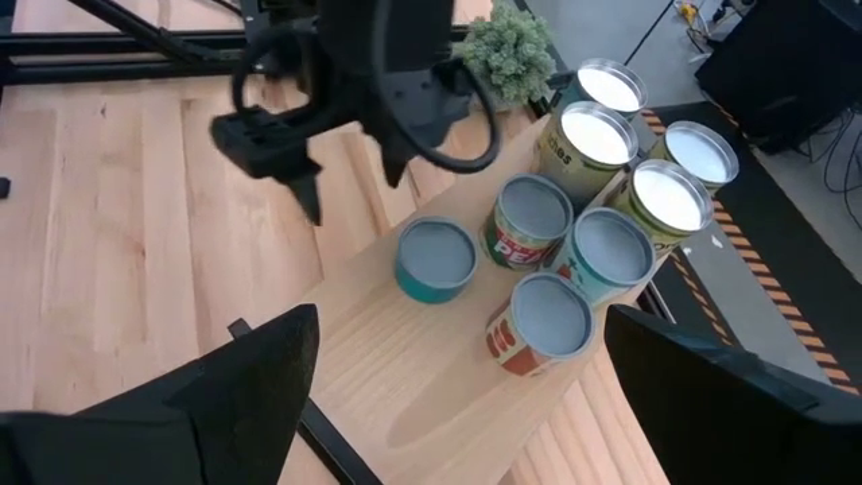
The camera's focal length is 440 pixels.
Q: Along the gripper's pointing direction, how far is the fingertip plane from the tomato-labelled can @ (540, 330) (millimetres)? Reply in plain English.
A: Moving straight along its axis, the tool tip reaches the level of the tomato-labelled can @ (540, 330) after 170 millimetres.
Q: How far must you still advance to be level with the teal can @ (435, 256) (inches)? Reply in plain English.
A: The along-axis distance from the fingertips to the teal can @ (435, 256) works out to 9 inches.
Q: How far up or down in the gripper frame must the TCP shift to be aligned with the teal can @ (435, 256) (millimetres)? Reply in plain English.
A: The TCP, moving up or down in the tool frame to center on the teal can @ (435, 256), needs to go 75 millimetres down.
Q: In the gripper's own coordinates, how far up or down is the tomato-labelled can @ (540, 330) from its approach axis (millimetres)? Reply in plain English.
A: In the gripper frame, the vertical correction needed to align with the tomato-labelled can @ (540, 330) is 108 millimetres down.
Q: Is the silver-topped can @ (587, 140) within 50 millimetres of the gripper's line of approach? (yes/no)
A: no
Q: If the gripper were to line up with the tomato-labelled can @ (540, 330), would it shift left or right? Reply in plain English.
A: Relative to the gripper, the tomato-labelled can @ (540, 330) is on the right.
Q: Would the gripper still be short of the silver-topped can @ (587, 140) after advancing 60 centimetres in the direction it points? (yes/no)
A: no
